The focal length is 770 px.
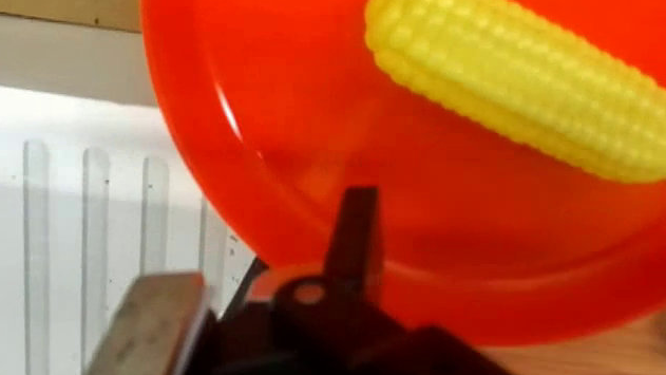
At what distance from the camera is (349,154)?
0.23 meters

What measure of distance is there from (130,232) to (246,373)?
5.86 inches

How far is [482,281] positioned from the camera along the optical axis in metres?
0.23

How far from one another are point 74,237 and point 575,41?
6.51 inches

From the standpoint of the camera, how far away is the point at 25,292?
271mm

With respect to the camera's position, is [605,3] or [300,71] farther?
[300,71]

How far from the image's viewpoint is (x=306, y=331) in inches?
4.28

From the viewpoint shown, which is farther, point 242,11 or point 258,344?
point 242,11

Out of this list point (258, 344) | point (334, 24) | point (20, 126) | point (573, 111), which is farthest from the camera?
point (20, 126)

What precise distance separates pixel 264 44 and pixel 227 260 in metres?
0.07

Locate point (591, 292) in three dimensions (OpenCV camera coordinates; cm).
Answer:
(7.6, 3.1, 22.3)

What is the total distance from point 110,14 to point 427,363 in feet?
0.92

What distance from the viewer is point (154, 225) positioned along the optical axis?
0.832ft

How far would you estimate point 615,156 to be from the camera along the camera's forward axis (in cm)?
19.9

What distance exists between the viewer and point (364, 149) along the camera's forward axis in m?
0.23

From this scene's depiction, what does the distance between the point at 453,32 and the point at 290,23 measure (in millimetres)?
53

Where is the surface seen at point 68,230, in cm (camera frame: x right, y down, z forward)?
(-8.1, 1.3, 26.0)

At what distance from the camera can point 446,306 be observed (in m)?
0.23

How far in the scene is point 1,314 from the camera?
0.903 feet

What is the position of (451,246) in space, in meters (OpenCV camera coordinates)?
(0.036, 0.018, 0.233)

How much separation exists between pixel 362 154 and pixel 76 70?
0.11m

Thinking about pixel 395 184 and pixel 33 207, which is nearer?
pixel 395 184

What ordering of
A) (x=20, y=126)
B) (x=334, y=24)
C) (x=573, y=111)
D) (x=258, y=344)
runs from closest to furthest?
(x=258, y=344)
(x=573, y=111)
(x=334, y=24)
(x=20, y=126)
